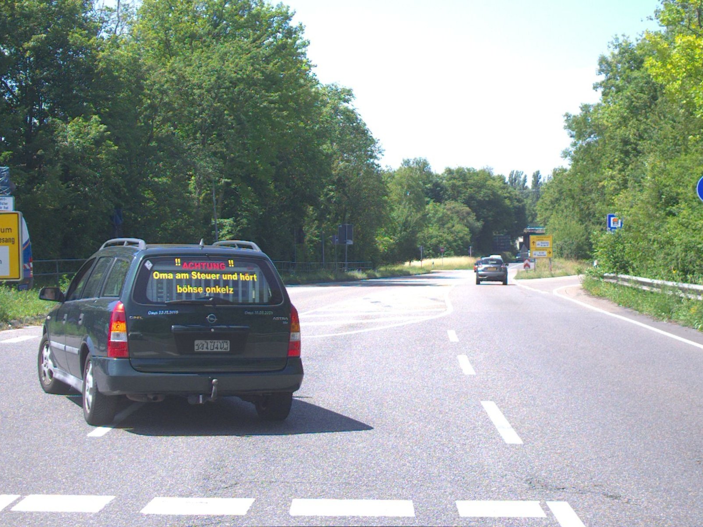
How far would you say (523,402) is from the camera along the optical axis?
1407cm

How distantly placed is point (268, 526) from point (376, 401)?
6.14 m

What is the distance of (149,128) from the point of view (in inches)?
2507

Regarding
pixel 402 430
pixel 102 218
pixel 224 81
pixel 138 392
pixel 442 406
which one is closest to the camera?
pixel 138 392

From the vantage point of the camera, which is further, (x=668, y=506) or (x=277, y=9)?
(x=277, y=9)

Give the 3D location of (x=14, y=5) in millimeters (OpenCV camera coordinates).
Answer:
(-12464, -9492, 55632)

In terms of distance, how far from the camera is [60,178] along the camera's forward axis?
56056 millimetres

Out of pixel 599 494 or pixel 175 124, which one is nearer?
pixel 599 494

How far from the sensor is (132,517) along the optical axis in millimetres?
8193

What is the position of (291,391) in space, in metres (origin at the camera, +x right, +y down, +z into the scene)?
(-0.45, 0.97, 11.48)

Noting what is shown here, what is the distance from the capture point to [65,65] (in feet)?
204

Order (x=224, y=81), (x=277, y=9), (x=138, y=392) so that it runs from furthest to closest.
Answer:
(x=277, y=9) > (x=224, y=81) > (x=138, y=392)

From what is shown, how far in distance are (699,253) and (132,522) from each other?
29.3 metres

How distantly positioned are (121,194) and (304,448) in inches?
1997

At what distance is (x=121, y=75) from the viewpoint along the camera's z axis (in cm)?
6154

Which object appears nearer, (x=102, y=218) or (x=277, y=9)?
(x=102, y=218)

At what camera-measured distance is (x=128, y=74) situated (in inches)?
2429

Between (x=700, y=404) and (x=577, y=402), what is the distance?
1141 millimetres

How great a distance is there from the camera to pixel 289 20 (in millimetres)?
76277

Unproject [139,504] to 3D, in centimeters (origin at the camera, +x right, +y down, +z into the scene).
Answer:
(-121, 137, 861)

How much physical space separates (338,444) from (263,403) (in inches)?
47.3

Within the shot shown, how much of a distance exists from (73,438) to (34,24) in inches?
1841

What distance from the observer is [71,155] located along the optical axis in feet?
214
